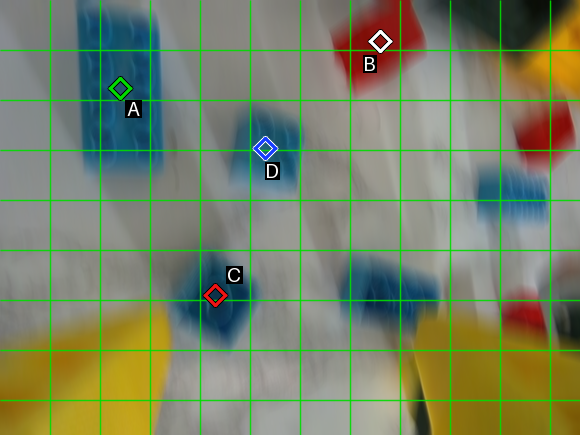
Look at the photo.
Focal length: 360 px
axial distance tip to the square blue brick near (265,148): 10 centimeters.
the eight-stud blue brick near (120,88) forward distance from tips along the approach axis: 8 centimeters.
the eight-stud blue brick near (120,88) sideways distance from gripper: Left: 7 centimeters.
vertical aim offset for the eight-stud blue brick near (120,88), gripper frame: Up: 5 centimeters.
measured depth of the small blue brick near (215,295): 17 centimeters.
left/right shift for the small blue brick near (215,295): Left: 4 centimeters.
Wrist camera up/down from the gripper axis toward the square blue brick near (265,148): Up.
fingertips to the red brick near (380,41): 17 centimeters.
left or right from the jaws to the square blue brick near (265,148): Left.
